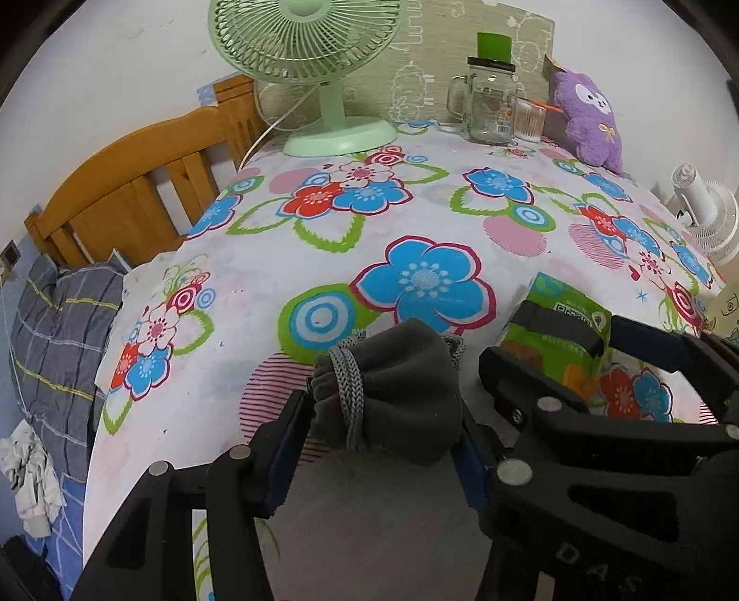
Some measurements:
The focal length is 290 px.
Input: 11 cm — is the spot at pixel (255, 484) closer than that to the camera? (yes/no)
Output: Yes.
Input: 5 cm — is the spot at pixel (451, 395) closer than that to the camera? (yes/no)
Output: No.
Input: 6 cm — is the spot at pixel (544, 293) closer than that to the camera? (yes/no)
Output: No.
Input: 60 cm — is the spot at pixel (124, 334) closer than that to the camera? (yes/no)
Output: Yes.
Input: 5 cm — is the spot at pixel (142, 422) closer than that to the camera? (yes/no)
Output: No.
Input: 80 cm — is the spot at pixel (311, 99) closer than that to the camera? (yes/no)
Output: Yes.
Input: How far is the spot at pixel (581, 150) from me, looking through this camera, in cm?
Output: About 35.3 cm.
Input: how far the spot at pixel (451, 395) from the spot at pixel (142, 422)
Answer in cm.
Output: About 16.7 cm.
